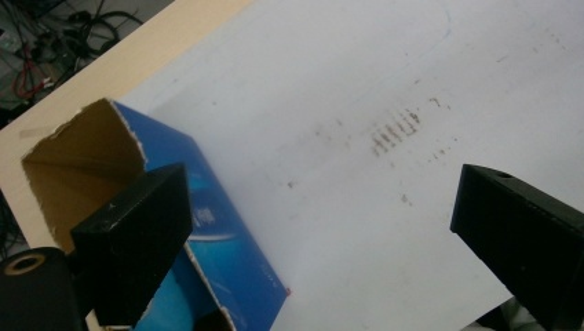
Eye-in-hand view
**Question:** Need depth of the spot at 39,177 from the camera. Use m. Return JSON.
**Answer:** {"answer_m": 0.264}

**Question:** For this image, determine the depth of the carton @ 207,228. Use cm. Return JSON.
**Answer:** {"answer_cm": 28.3}

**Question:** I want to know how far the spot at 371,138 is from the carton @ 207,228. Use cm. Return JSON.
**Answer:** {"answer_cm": 22.8}

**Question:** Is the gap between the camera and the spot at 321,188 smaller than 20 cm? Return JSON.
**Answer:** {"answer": false}

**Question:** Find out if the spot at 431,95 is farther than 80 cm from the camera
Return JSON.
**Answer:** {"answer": false}

